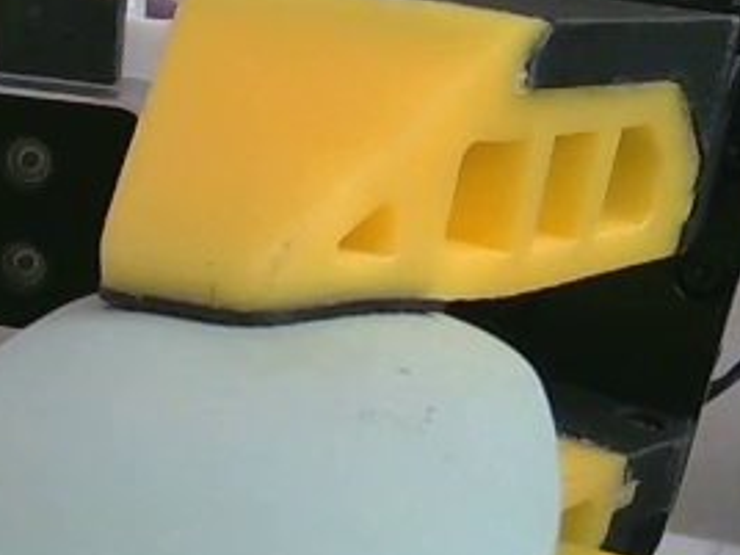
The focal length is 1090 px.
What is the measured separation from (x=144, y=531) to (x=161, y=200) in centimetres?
3.1

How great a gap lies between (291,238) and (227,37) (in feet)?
0.072

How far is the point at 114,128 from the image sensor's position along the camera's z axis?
164 millimetres

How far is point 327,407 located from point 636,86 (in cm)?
4.7

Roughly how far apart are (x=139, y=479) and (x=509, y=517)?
0.023m

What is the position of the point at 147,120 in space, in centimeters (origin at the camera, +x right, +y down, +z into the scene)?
(-1.9, -1.3, 8.9)

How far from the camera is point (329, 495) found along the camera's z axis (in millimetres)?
66

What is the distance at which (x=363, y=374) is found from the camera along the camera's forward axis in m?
0.078

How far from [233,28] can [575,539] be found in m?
0.067

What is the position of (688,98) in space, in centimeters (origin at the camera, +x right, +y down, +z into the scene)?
(3.1, -1.8, 11.1)

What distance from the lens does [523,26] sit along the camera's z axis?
0.294ft

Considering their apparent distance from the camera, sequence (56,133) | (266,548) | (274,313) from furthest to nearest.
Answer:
(56,133) > (274,313) > (266,548)

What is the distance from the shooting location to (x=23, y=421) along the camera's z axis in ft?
0.235

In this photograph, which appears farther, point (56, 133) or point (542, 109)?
point (56, 133)

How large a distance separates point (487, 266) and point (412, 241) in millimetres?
10

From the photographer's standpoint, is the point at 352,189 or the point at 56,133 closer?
the point at 352,189

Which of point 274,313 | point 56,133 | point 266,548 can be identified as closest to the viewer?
point 266,548

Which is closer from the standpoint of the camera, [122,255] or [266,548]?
[266,548]

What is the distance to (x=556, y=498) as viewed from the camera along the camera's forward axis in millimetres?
75

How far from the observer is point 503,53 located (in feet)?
0.292

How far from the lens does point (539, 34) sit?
9.0 centimetres

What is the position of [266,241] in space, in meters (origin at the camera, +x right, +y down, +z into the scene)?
(-0.008, -0.003, 0.082)

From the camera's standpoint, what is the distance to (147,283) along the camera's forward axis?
0.084 meters
